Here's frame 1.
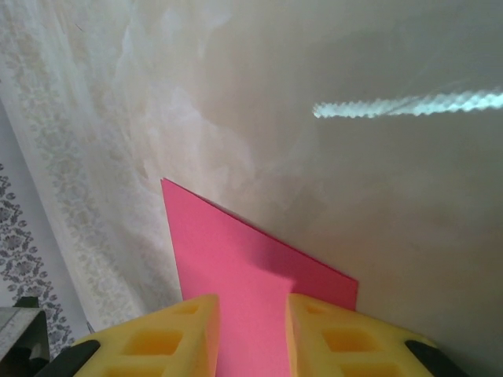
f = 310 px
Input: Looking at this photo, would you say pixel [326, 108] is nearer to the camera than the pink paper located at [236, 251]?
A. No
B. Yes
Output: B
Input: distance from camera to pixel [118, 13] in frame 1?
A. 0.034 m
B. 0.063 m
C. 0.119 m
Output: C
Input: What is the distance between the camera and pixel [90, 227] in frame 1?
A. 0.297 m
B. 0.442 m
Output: A
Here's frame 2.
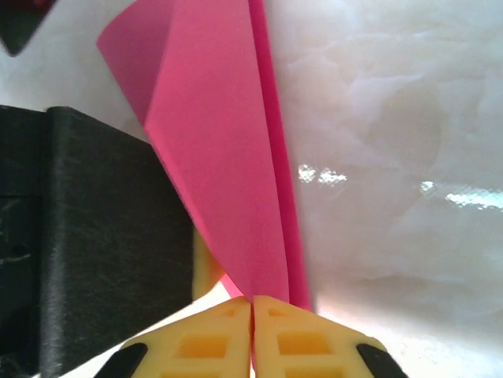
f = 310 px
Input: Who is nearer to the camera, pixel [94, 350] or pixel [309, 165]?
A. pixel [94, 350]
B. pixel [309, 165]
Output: A
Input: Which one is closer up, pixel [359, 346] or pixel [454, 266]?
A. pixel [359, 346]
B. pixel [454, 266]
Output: A
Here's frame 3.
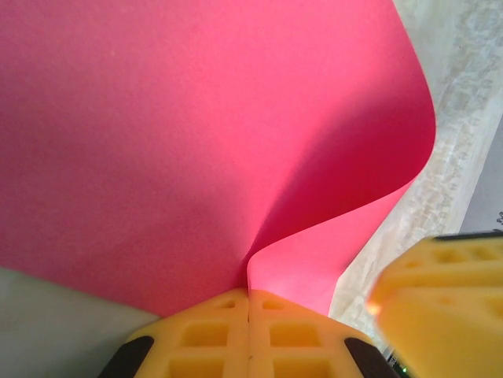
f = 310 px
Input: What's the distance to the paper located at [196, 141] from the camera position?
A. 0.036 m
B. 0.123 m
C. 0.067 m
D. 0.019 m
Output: C
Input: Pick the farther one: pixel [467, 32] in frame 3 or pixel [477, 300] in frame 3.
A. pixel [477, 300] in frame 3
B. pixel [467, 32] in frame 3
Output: B
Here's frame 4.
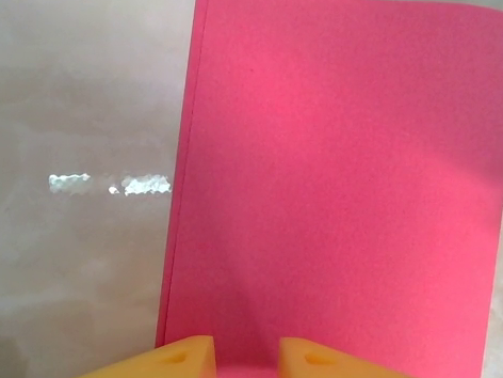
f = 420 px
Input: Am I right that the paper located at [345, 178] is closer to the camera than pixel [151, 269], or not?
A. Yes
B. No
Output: B
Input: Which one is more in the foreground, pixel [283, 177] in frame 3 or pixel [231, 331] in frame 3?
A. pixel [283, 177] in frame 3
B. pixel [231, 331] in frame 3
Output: B
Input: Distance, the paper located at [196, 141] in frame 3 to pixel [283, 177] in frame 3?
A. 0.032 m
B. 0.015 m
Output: A
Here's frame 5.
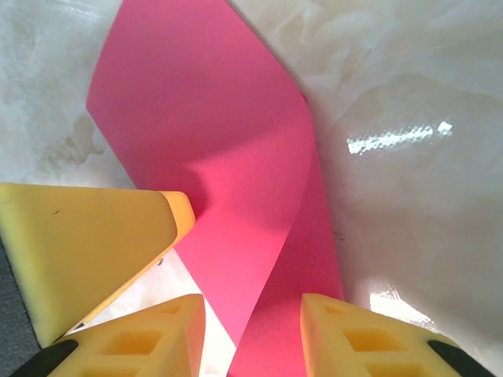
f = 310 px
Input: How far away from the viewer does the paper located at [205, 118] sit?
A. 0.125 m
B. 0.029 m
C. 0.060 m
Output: A
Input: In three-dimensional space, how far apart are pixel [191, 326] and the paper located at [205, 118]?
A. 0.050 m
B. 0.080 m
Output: B
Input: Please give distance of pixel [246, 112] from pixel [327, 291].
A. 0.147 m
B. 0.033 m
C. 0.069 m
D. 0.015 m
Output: C
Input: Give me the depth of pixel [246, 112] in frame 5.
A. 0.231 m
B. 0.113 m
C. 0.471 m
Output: B
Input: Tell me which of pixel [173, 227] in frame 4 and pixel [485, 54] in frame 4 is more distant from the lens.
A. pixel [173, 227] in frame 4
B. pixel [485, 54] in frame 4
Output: B
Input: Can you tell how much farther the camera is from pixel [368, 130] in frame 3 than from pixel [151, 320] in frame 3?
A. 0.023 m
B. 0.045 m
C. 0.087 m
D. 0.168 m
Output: B
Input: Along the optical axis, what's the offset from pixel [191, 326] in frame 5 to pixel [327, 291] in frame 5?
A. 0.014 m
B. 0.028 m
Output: B
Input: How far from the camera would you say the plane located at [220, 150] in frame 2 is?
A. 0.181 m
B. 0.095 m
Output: B
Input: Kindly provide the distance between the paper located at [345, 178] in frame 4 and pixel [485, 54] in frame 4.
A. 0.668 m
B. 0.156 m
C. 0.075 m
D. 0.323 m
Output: C
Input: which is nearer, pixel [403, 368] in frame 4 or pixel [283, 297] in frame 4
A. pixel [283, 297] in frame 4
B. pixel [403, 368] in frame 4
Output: A
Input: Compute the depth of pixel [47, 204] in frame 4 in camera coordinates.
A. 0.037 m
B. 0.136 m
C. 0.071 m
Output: C
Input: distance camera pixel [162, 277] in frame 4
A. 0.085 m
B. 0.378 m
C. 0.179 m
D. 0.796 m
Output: A
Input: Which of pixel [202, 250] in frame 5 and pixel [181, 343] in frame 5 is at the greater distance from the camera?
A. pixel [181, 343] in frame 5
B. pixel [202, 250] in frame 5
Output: B
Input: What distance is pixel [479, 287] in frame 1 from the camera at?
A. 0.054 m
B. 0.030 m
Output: A
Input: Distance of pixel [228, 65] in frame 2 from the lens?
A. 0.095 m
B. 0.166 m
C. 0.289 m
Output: A
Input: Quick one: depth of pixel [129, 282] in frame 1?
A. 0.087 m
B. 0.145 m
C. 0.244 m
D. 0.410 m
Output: C
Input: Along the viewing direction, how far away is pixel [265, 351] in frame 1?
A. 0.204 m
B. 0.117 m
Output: B
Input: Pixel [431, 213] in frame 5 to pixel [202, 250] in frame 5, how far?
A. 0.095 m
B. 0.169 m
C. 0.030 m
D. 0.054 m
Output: A
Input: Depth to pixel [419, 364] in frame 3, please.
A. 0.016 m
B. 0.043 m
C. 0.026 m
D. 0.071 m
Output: D
